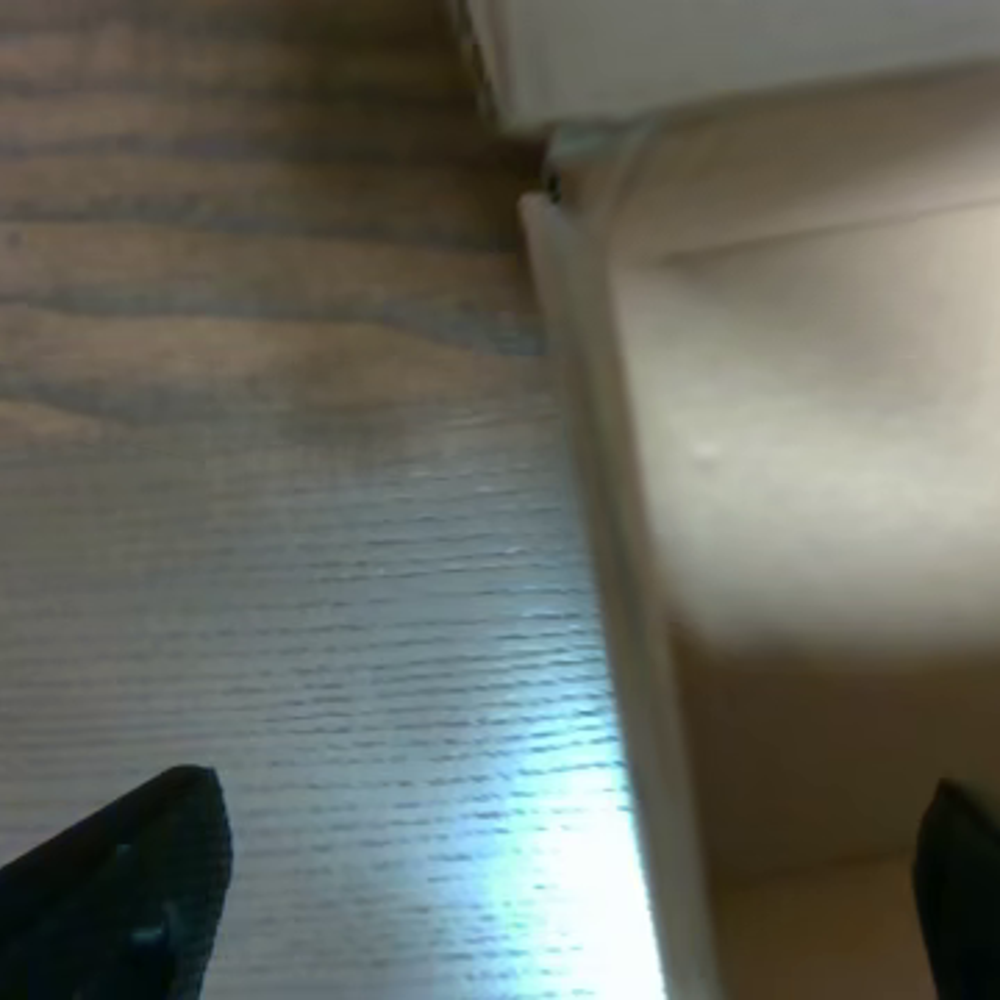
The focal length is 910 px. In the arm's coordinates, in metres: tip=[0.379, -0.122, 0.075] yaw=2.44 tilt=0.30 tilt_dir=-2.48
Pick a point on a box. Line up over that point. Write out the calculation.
Box: pixel (990, 259)
Where the gripper would land: (537, 600)
Error right in the picture ~ 0.086 m
Error up in the picture ~ 0.066 m
Picture right, in the arm's axes = (cos(yaw), sin(yaw)) = (cos(2.44), sin(2.44)) = (-0.764, 0.645)
Picture up, in the arm's axes = (-sin(yaw), cos(yaw)) = (-0.645, -0.764)
Move = error right * picture right + error up * picture up = 0.086 * (-0.764, 0.645) + 0.066 * (-0.645, -0.764) = (-0.108, 0.005) m
Goal = tip + move = (0.379, -0.122) + (-0.108, 0.005) = (0.271, -0.117) m
Distance to move = sqrt((-0.108)**2 + 0.005**2) = 0.108 m
Lined up before the move (within 0.02 m)? 0.108 >= 0.02, so no
